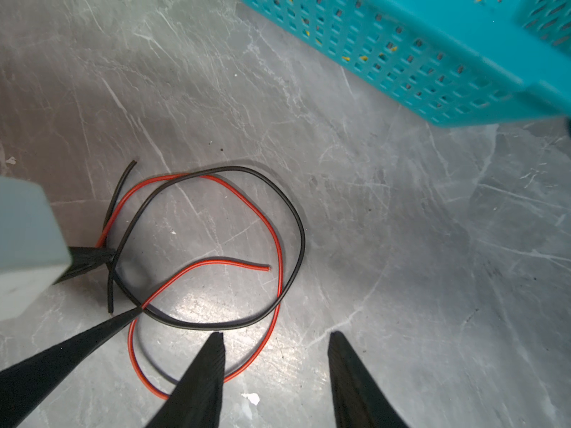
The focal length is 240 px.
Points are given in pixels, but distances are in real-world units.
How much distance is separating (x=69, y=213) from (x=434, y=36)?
9.70 inches

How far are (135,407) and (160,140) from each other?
0.189 metres

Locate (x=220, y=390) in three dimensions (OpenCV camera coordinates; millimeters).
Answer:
(-18, 46, 68)

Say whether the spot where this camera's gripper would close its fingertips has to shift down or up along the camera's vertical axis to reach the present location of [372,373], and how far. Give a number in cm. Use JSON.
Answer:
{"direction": "down", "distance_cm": 6.2}

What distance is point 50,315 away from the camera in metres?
0.180

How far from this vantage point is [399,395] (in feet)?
0.595

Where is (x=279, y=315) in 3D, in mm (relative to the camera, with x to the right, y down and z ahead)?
(-5, 71, 182)

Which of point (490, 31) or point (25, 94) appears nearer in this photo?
point (490, 31)

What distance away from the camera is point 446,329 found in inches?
7.20

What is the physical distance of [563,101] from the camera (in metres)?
0.082

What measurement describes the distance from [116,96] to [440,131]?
25.4 centimetres

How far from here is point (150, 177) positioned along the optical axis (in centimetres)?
18.3

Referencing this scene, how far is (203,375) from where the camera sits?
67mm

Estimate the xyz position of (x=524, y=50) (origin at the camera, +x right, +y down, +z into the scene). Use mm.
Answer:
(79, -51, 80)

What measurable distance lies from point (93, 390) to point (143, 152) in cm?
17.1

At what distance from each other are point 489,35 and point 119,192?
0.225 metres

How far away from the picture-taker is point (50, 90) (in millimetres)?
184

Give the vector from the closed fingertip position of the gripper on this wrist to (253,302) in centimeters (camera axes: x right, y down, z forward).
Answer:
(-2.4, 1.3, 8.6)

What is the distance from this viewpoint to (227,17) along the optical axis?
18.6 centimetres

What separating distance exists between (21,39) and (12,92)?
0.041 metres

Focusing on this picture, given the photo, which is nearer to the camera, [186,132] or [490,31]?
[490,31]

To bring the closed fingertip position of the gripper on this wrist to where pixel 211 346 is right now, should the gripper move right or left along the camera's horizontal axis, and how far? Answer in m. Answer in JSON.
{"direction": "left", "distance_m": 0.023}

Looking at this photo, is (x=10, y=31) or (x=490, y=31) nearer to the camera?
(x=490, y=31)

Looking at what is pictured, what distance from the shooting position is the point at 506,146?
186mm

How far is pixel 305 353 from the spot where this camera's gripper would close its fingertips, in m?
0.099
